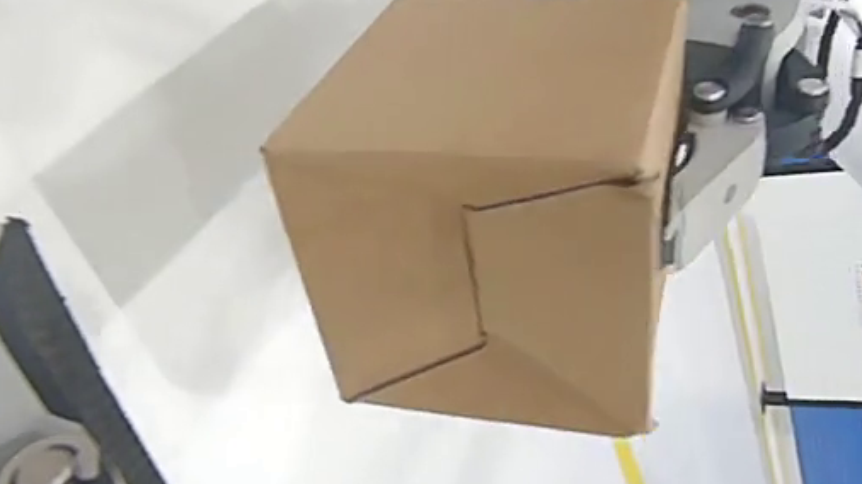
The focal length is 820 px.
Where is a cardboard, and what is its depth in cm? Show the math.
Position in the image: (469, 181)
Endpoints: (267, 144), (665, 180)
Size in the image = sqrt((665 - 267)^2 + (180 - 144)^2) = 400 px
Real size: about 8.2 cm
Depth = focal length * real size / size in the image = 820 * 8.2 / 400 = 16.8 cm
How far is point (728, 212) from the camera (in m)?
0.215
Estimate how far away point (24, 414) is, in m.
0.082
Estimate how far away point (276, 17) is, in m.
0.303
